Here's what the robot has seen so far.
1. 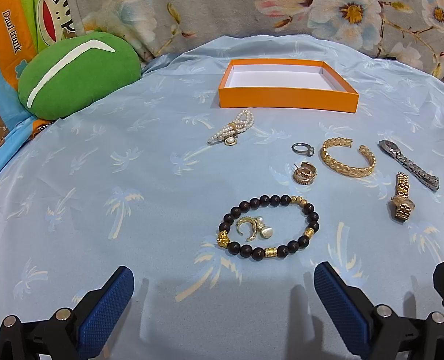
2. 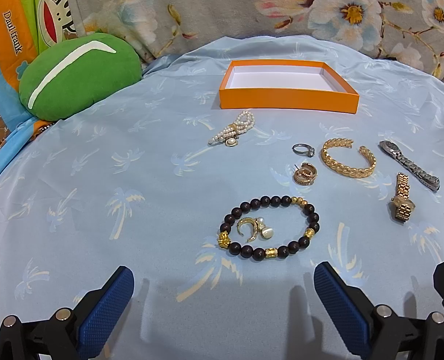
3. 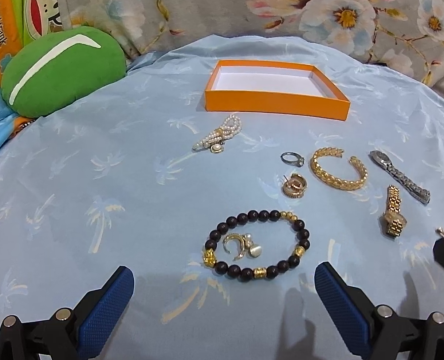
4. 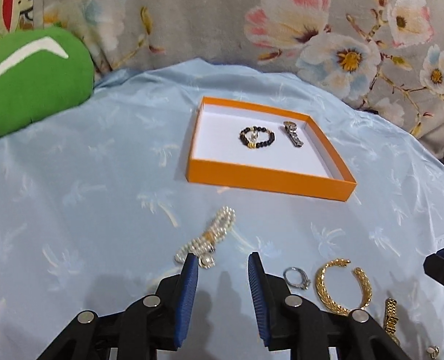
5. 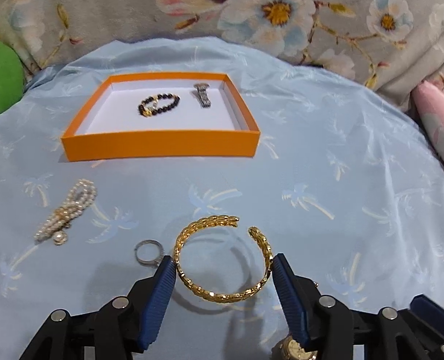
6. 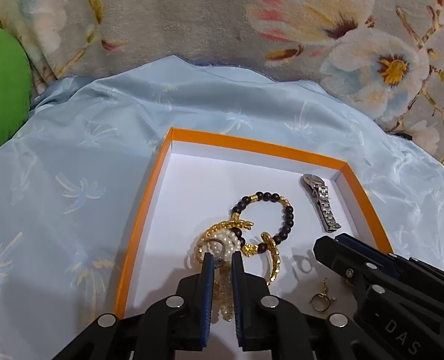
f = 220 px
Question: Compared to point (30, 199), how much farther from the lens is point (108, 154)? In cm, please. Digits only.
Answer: 6.2

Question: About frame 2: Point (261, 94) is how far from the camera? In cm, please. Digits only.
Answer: 29.4

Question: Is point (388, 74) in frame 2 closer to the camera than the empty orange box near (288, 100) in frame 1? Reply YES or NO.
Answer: NO.

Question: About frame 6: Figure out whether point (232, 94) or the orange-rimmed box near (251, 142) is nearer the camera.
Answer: orange-rimmed box near (251, 142)

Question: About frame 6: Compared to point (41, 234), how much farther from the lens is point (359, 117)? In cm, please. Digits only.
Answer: 15.7

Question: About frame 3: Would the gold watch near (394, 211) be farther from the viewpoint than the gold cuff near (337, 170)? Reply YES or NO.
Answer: NO.

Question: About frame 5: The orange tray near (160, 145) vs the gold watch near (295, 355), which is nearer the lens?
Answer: gold watch

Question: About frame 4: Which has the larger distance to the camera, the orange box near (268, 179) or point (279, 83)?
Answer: point (279, 83)

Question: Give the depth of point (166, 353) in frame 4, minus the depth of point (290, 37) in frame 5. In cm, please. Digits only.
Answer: -33.3

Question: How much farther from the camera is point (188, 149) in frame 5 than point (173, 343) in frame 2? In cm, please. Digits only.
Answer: 11.9

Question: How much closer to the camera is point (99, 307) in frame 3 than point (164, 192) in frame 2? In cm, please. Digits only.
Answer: 12.7

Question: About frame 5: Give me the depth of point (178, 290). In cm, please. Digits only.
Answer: 12.6

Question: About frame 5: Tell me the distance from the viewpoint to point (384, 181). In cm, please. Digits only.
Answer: 24.5

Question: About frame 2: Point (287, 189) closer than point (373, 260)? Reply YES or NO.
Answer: NO.

